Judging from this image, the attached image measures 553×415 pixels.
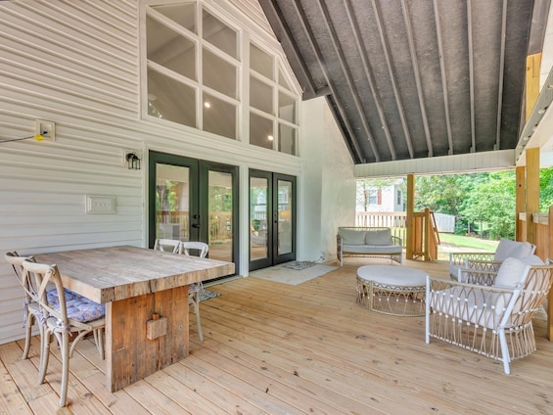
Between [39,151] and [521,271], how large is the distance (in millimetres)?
4552

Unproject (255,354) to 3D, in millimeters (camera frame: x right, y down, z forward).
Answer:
(-186, 1298, 2372)

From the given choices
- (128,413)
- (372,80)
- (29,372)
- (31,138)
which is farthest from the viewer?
(372,80)

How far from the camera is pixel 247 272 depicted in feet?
16.7

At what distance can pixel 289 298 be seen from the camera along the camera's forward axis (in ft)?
12.9

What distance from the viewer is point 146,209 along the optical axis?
140 inches

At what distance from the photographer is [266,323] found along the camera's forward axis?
3.03 m

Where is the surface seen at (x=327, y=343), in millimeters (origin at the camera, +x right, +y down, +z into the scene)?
(484, 1304, 2616)

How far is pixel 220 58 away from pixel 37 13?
107 inches

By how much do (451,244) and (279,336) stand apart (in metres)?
9.35

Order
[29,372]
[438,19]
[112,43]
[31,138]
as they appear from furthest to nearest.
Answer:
1. [438,19]
2. [112,43]
3. [31,138]
4. [29,372]

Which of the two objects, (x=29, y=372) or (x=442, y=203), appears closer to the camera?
(x=29, y=372)

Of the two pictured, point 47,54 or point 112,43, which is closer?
point 47,54

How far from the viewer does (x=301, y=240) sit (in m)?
6.64

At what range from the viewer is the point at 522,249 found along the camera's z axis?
3151 millimetres

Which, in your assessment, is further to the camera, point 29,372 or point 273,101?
point 273,101

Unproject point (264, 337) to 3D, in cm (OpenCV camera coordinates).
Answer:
(-12, 130, 271)

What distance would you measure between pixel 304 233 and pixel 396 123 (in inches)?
141

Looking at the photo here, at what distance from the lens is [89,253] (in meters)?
2.70

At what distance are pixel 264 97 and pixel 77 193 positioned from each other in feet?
13.7

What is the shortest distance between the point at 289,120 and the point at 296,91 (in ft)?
2.51

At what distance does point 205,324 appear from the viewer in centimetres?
296

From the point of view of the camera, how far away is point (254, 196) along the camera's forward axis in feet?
18.0
